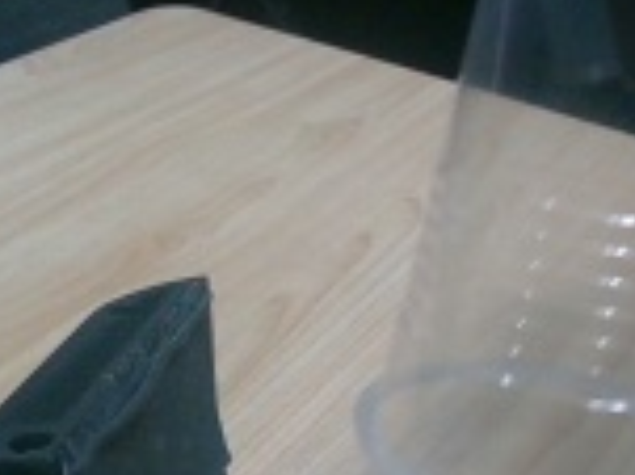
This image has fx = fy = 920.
The spot at (275, 140) has a depth from the camera of 423 millimetres.
In camera coordinates, the spot at (426, 132) has a depth of 426 millimetres.
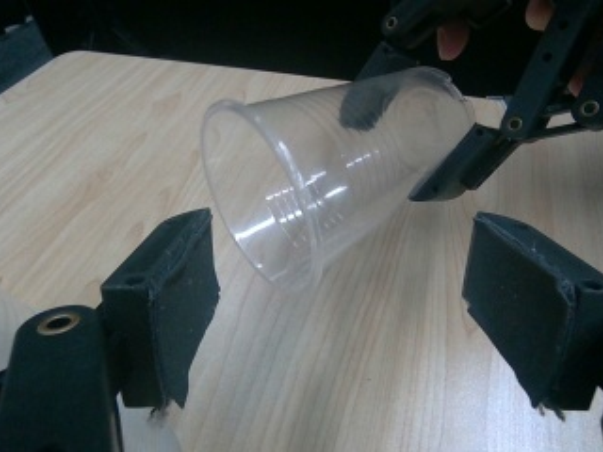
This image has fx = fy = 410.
The spot at (556, 225) has a depth from the camera of 269 millimetres.
In camera coordinates, the spot at (255, 85) has a depth of 409 millimetres.
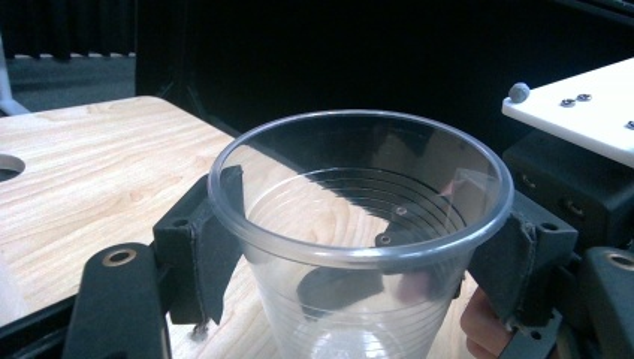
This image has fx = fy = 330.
The spot at (130, 84) has a depth from the camera of 1925 millimetres.
In camera coordinates, the spot at (558, 293) has a depth of 78 millimetres.
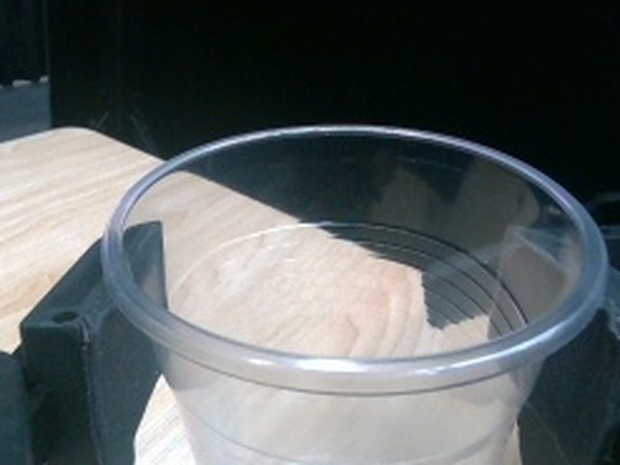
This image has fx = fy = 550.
The spot at (146, 8) has a depth from the camera of 1207 millimetres.
In camera coordinates, the spot at (385, 433) has a depth of 67 millimetres.
